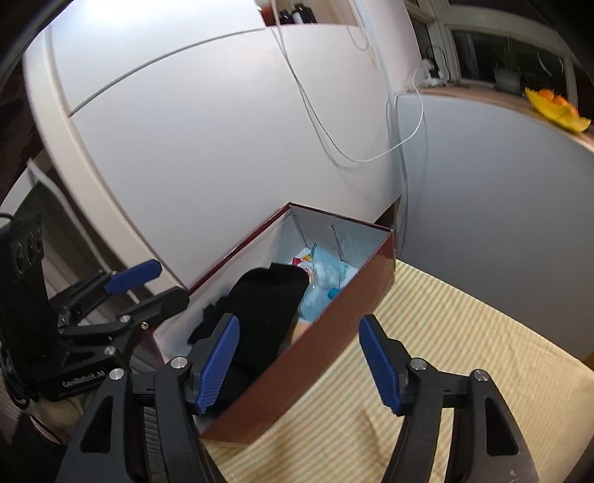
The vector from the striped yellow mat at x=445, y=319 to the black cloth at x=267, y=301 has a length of 0.23 meters.
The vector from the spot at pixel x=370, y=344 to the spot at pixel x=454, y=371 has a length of 0.20 meters.
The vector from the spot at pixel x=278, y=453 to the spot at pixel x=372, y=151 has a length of 0.59 meters.
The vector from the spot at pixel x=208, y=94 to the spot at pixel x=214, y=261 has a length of 0.24 meters.
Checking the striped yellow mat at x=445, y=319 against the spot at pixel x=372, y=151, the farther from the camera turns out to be the spot at pixel x=372, y=151.
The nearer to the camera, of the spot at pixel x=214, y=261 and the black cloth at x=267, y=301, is the black cloth at x=267, y=301.
